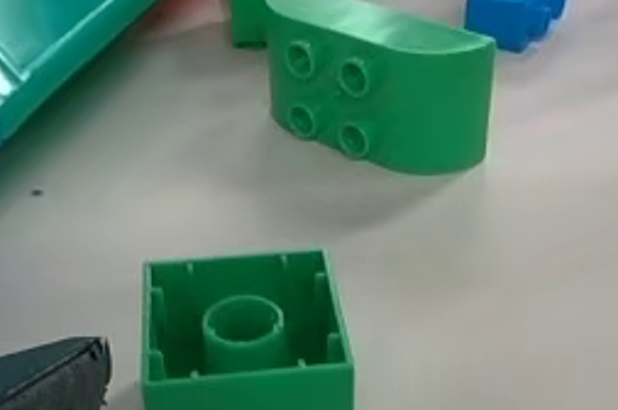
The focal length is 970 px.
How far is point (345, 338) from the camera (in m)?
0.147
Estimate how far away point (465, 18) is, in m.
0.287
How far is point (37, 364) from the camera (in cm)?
8.9
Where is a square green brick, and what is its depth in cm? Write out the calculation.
Pixel: (247, 357)
Opposite edges: (143, 370), (350, 353)
Span in pixels = sqrt((350 - 143)**2 + (370 - 353)**2) = 208 px
Physical span ~ 3.1 cm
Distance from the camera = focal length * physical span / span in pixels = 970 * 3.1 / 208 = 14.5 cm
